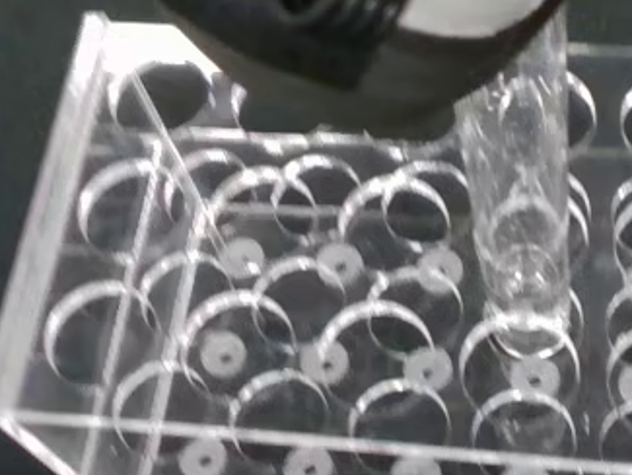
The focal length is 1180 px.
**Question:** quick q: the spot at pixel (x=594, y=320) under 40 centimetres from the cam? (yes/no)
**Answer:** yes

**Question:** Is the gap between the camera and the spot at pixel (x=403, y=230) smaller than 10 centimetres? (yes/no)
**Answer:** no

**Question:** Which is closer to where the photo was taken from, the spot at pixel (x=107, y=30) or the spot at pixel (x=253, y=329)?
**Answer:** the spot at pixel (x=107, y=30)

